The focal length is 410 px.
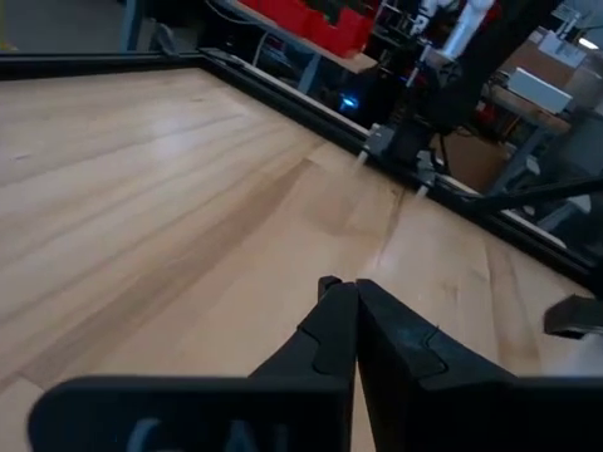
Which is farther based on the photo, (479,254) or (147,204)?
(479,254)

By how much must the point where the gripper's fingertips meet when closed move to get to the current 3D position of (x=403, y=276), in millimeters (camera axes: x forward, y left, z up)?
(299, -89, -31)

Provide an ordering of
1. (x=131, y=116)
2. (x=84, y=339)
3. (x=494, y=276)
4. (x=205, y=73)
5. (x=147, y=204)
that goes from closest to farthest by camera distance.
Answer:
(x=84, y=339) → (x=147, y=204) → (x=131, y=116) → (x=494, y=276) → (x=205, y=73)

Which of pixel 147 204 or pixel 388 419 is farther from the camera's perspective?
pixel 147 204

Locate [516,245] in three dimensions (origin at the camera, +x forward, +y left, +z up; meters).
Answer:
(0.625, -0.341, -0.031)

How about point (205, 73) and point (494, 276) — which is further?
point (205, 73)

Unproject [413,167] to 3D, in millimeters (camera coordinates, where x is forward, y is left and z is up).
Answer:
(635, -178, 92)

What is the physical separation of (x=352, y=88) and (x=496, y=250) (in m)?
2.562

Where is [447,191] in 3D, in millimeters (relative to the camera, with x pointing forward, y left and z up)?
(630, -231, 54)

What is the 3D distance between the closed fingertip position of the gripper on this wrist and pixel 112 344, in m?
0.171

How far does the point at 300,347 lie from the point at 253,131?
511 millimetres

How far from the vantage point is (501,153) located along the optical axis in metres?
2.069

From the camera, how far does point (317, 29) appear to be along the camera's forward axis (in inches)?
74.10

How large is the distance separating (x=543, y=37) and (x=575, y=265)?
187.4 cm

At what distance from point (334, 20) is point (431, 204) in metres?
1.784

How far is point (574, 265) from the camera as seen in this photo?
616mm

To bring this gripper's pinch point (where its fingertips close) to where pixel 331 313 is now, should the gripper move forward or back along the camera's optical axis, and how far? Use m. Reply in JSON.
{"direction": "back", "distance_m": 0.027}

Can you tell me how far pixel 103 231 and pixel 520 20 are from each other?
50.0 cm

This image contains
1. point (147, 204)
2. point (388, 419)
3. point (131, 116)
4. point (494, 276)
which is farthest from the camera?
point (494, 276)

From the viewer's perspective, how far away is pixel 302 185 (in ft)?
1.581

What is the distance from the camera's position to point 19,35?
7.570 feet

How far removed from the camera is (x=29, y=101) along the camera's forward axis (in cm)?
38.6

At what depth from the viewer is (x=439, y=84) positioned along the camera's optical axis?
546 millimetres

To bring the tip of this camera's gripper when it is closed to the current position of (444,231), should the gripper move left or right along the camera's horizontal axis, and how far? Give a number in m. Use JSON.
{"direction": "right", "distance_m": 0.181}

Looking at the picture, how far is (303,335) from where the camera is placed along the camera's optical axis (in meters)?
0.072

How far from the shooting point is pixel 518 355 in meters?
0.380

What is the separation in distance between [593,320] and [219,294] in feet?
0.809
